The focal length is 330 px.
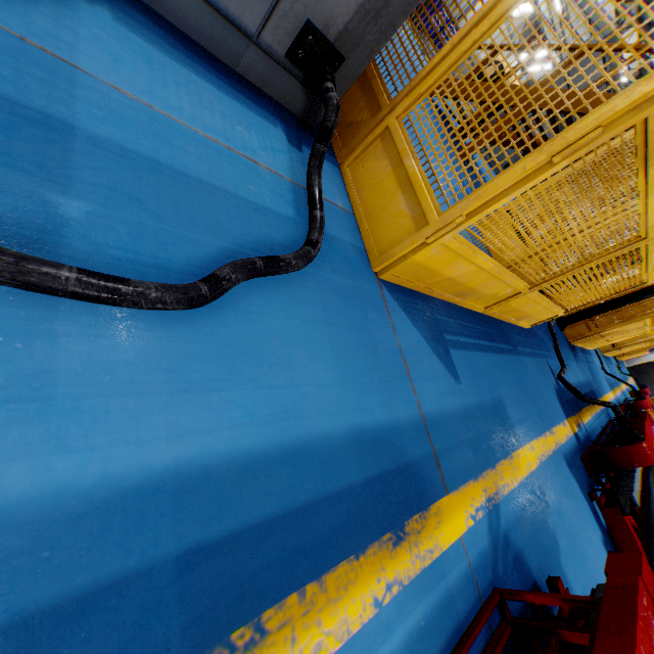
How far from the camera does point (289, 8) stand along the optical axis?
179 cm

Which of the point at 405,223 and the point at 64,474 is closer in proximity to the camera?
the point at 64,474

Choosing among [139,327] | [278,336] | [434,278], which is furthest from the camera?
[434,278]

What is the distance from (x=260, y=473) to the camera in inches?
42.5

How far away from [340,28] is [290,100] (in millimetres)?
519

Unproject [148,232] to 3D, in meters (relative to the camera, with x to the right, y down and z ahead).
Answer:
(-0.63, -0.33, 1.16)

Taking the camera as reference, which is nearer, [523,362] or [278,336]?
[278,336]

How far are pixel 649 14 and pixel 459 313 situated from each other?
2125 millimetres

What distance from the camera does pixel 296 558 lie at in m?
1.05

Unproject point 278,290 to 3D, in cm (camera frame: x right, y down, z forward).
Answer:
(-22, -17, 150)

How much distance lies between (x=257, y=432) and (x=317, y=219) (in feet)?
4.02

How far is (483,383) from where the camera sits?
2.84 m

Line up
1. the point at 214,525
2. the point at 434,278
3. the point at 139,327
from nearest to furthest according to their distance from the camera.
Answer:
the point at 214,525 < the point at 139,327 < the point at 434,278

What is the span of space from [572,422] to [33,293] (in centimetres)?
588

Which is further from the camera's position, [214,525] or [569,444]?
[569,444]

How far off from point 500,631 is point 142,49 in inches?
128

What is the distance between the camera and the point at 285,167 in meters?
1.99

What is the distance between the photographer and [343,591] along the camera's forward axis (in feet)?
3.67

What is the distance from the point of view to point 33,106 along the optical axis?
1050mm

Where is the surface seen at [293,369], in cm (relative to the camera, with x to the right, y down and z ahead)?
(-14, 18, 137)

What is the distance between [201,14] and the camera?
1753 millimetres

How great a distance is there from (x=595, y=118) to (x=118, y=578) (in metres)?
2.35

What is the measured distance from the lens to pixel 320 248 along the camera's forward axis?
189 centimetres
